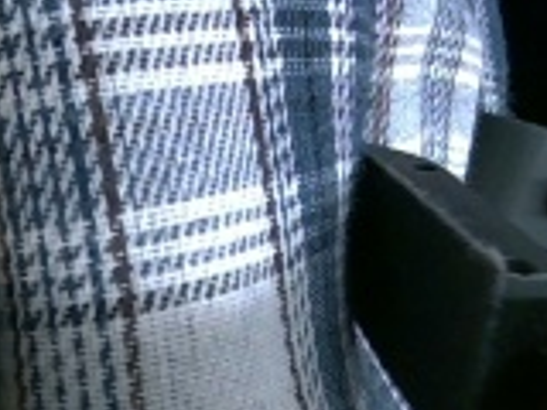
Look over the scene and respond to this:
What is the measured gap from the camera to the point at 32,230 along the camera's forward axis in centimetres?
6.7

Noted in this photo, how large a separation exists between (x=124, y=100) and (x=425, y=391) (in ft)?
0.14

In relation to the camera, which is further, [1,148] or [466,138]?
[466,138]

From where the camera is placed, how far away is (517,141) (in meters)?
0.16

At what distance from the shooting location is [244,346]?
73mm

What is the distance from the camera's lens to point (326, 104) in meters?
0.08

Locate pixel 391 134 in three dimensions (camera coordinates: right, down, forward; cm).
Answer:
(1.8, -1.1, 12.3)

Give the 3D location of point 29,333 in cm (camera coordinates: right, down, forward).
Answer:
(-2.2, 1.2, 6.6)

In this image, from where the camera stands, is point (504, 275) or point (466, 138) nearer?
point (504, 275)

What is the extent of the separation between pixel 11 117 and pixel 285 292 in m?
0.03

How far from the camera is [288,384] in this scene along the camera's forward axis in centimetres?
7.6

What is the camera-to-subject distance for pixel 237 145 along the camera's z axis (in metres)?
0.07

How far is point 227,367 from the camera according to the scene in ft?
0.23

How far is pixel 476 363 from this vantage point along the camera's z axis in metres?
0.07

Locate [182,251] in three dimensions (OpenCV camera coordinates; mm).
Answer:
(-9, 4, 72)

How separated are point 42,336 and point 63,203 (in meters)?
0.01

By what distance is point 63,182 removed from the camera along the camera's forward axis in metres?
0.07

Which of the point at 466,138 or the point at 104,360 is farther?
the point at 466,138

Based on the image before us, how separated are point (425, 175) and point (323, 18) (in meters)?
0.02

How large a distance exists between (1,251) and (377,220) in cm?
4.3
